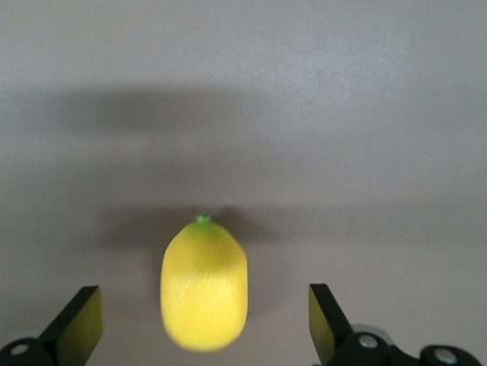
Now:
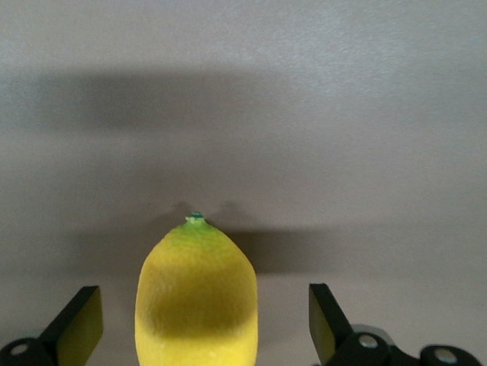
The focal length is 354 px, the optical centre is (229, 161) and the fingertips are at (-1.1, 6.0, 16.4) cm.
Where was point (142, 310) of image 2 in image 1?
[164, 292]
